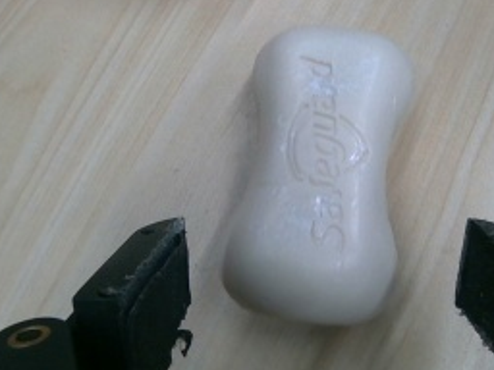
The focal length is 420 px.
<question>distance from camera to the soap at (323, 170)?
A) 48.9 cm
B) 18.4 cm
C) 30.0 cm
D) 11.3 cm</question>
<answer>D</answer>
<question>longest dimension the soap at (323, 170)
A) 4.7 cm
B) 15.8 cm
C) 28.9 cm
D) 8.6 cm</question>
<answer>D</answer>
